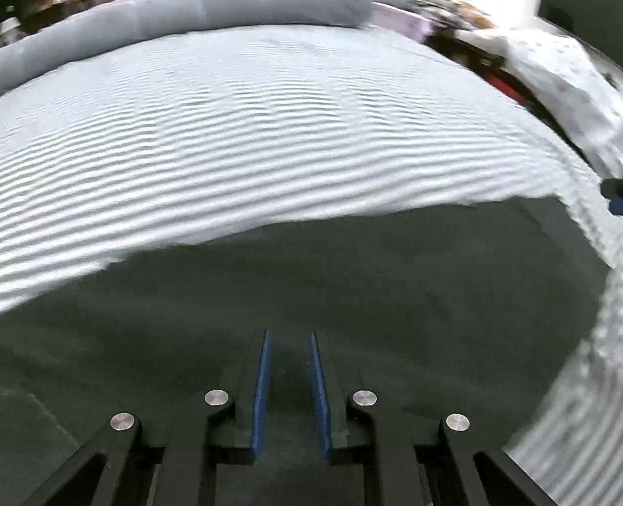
<question>Is the grey-and-white striped bed @ <236, 145> set back farther from the camera than the surface at <475, 257>? True or false?</question>
<answer>true</answer>
<question>Say how much deeper the surface at <54, 121> sits than the surface at <215, 265>. In cm, please. Number only.</question>
<answer>12.2</answer>
<question>Range to the surface at <310, 204>? In cm, please. Number only.</question>
<answer>26.6</answer>
<question>Taking depth into account, what's the distance between the surface at <502, 342> and the grey-and-white striped bed @ <236, 145>? In cm, please. Number only.</question>
<answer>31.8</answer>
